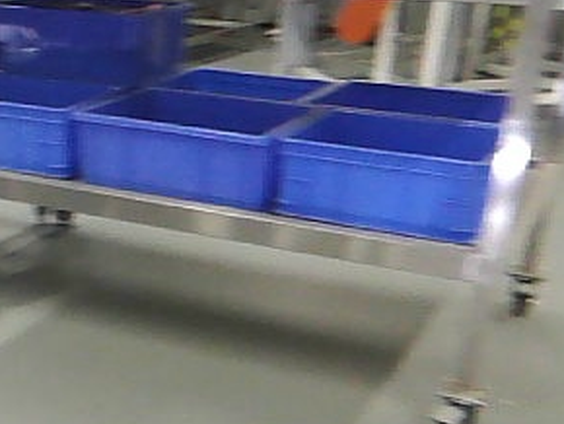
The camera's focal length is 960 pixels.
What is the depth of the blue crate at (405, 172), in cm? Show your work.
Real size ≈ 41.8 cm
Endpoints: (280, 152), (487, 186)
Size in pixels = sqrt((487 - 280)^2 + (186 - 152)^2) = 210 px
Distance from the camera = focal length * real size / size in pixels = 960 * 41.8 / 210 = 191.1 cm
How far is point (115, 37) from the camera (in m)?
2.51
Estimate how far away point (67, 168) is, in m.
2.28
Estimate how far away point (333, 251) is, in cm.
194.5
